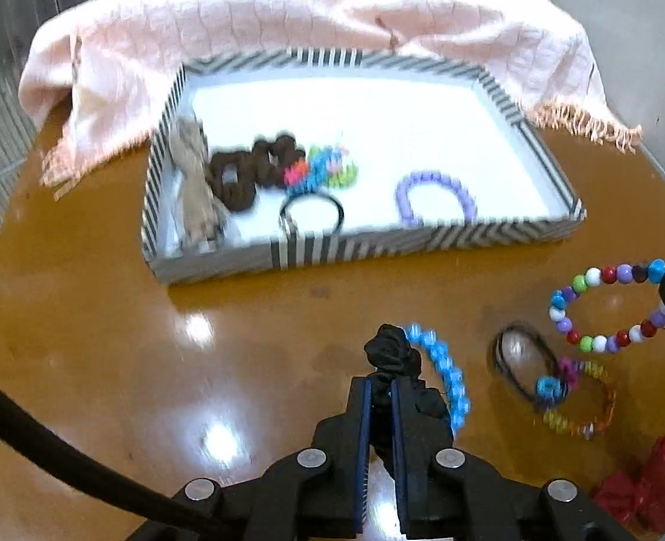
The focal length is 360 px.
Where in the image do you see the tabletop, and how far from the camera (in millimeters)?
(148, 348), 202 millimeters

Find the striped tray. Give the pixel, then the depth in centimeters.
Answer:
[535, 148], 29.2 centimeters

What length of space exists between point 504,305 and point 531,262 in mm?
53

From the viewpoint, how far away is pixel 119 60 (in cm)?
28.4

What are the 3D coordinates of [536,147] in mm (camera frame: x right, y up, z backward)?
(189, 122, -290)

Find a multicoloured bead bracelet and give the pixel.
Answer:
(606, 306)

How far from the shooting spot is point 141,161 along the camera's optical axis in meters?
0.28

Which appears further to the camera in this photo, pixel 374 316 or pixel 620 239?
pixel 620 239

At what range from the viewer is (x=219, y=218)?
20.4cm

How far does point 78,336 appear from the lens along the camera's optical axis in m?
0.20

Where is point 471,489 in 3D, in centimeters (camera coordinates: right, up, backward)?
(2.8, -4.5, -6.1)

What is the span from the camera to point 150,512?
0.138 ft

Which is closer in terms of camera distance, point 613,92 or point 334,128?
point 334,128

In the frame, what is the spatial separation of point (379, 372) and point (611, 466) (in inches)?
8.41

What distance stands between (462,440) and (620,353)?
0.17 metres

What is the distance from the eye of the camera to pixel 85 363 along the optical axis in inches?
7.55

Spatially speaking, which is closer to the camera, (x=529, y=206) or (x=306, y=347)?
(x=306, y=347)

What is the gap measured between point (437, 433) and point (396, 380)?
3.0cm

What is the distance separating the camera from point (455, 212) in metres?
0.27

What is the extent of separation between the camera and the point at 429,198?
27.4cm
